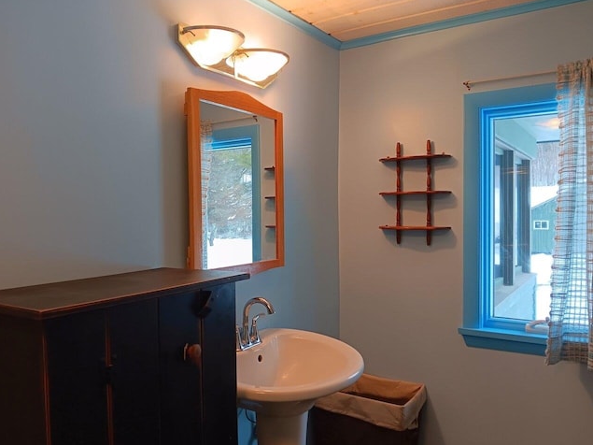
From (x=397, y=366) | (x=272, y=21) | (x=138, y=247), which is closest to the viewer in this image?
(x=138, y=247)

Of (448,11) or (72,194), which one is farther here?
(448,11)

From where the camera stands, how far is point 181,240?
169 cm

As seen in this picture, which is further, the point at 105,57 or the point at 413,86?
the point at 413,86

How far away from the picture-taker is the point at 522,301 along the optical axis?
2342mm

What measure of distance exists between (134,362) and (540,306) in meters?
1.93

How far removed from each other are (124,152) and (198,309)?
1.89 feet

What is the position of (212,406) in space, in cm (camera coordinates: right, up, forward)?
(-22, -49, 129)

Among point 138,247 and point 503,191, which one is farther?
point 503,191

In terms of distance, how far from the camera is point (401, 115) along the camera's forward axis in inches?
98.2

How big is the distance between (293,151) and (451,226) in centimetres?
85

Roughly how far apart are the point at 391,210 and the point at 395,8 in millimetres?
961

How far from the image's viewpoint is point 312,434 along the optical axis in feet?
8.05

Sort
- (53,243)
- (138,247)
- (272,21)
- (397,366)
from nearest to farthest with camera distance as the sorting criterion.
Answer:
(53,243) < (138,247) < (272,21) < (397,366)

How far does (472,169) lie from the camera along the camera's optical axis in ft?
7.62

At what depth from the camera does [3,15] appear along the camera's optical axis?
1.20 meters

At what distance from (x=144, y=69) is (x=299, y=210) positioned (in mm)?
1020

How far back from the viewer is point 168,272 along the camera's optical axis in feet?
4.85

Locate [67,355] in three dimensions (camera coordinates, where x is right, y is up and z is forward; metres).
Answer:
(-0.44, -0.26, 0.95)

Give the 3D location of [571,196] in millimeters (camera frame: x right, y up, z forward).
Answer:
(1140, 106, 2021)

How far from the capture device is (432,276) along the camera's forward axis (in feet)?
7.99

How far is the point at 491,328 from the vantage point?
235 cm

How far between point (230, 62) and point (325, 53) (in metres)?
0.82
